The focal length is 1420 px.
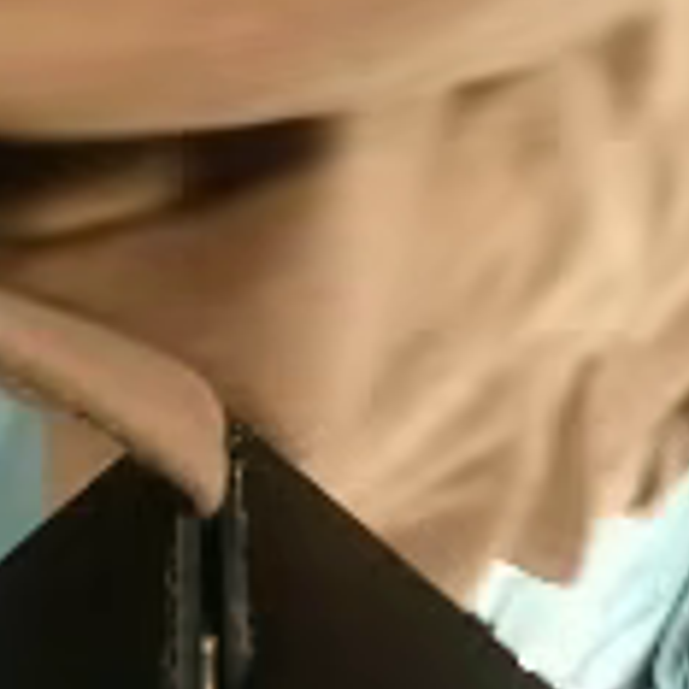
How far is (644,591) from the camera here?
676 millimetres

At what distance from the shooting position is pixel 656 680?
30.97 inches

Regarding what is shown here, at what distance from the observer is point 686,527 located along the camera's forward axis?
0.685 metres

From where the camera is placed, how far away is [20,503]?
0.713 ft
